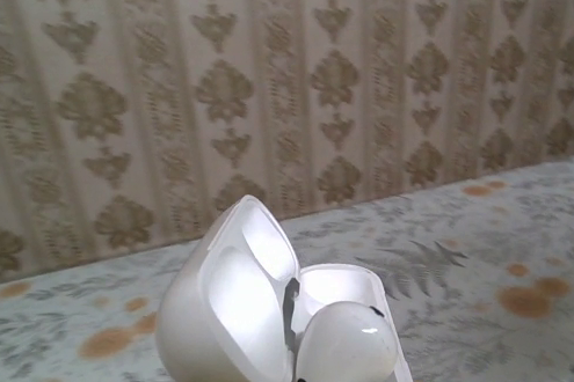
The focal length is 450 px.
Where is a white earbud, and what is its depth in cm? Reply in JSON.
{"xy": [347, 355], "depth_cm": 6.6}
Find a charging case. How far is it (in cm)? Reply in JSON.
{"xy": [239, 305], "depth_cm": 6.7}
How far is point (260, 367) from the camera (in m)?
0.06
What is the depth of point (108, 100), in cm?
48.3
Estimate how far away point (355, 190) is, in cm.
65.5
